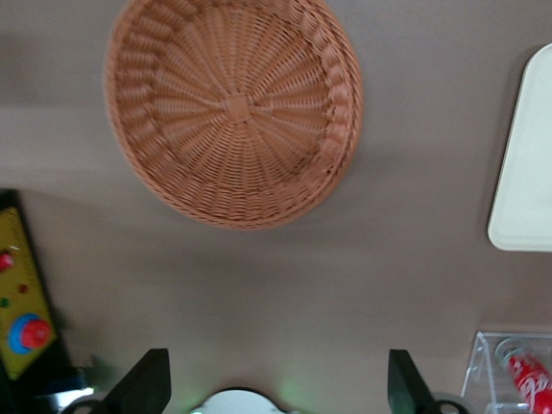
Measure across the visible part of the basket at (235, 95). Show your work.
Actual size ≈ 29.0 cm
Edges: (108, 114), (361, 114)
Size in pixels = 361 − 108 = 253 px
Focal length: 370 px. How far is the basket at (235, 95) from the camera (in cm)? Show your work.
Depth = focal length × actual size / size in pixels = 370 × 29.0 / 253 = 42.4 cm
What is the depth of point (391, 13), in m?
0.424
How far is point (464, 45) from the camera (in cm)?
43.4
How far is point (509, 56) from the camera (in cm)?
43.7
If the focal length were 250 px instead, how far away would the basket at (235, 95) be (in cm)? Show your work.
Depth = focal length × actual size / size in pixels = 250 × 29.0 / 253 = 28.7 cm
